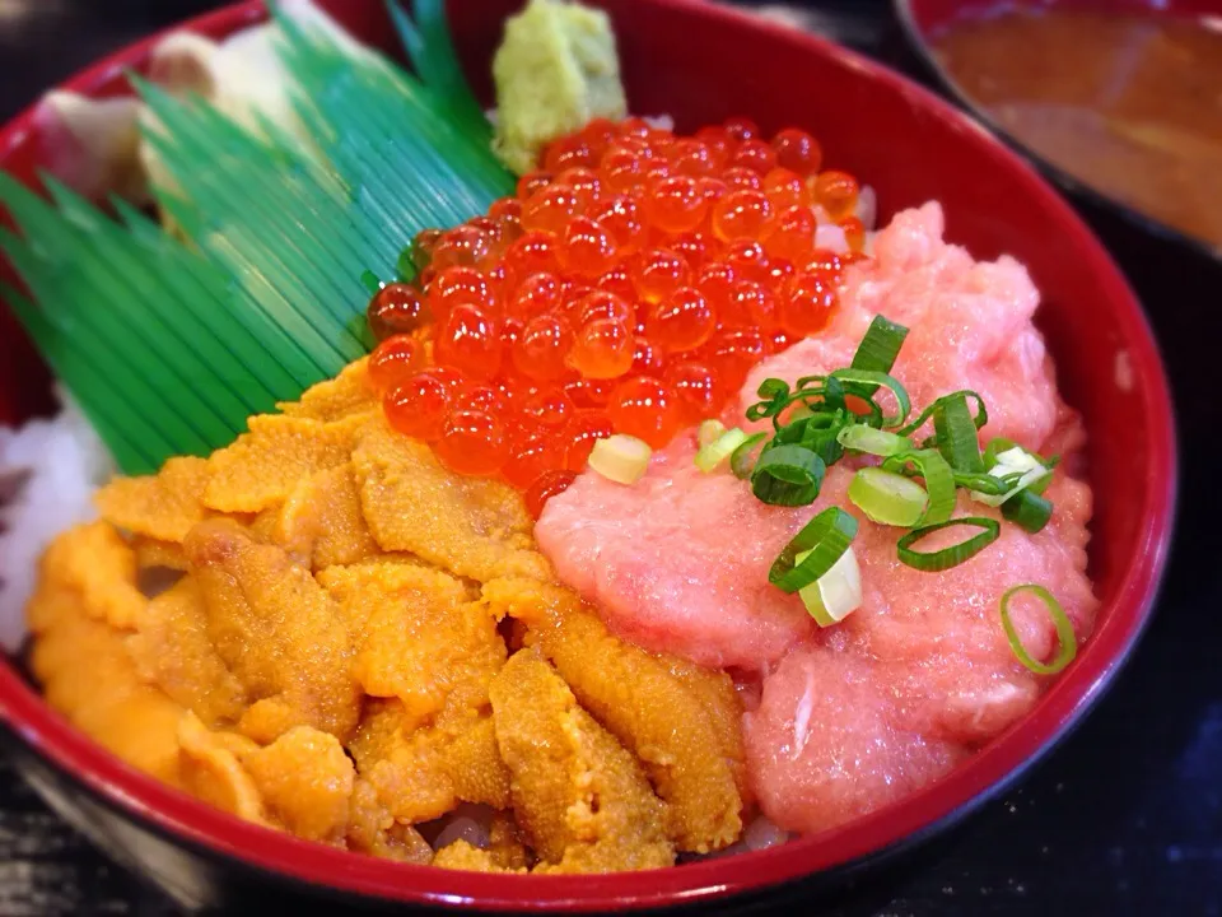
the pink tuna paste z distance from camera: 164 mm
more distant of the chopped green onion near (950, 552) / the orange fish roe cluster: the orange fish roe cluster
the spot at (475, 483) range from camera: 179 mm
camera-to-spot at (457, 633) distance: 165 mm
the spot at (507, 773) distance from viewpoint: 161 mm
the spot at (490, 697) range from camera: 162 mm
